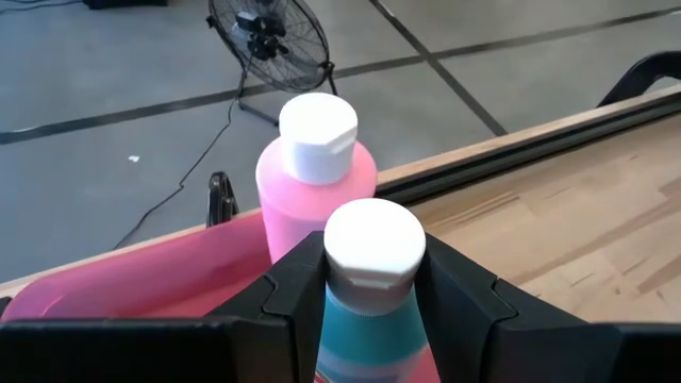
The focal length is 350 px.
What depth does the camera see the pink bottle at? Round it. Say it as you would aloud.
twelve centimetres
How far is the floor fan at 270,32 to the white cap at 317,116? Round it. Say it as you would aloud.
one hundred forty centimetres
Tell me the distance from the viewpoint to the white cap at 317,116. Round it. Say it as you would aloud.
twelve centimetres
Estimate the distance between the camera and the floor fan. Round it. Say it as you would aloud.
one hundred thirty-five centimetres
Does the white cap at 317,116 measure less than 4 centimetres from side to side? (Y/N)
Y
